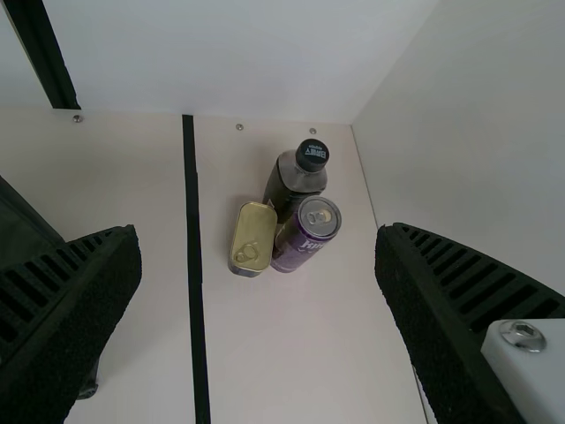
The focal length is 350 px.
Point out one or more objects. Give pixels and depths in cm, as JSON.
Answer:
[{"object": "bottle", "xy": [290, 181], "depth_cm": 45.0}]

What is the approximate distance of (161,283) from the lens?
47.2 cm

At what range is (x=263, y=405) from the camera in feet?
1.45

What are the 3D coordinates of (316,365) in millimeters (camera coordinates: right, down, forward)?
(46, 214, 481)

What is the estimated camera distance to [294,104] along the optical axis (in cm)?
61.5

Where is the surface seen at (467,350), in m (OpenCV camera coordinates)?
(0.034, 0.025, 0.063)

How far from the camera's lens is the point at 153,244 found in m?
0.49

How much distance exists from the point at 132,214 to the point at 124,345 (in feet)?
0.59

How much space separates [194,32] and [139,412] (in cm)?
48.0

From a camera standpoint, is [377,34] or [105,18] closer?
[105,18]

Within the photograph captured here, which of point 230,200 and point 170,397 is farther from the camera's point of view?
point 230,200

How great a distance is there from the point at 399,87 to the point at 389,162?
119mm

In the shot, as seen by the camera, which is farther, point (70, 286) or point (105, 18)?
point (105, 18)

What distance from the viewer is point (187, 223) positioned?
517 millimetres

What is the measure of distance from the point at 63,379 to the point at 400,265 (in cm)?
8.1

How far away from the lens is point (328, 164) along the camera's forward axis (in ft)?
2.09

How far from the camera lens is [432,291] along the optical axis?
77 mm

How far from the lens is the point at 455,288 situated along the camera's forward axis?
76 mm
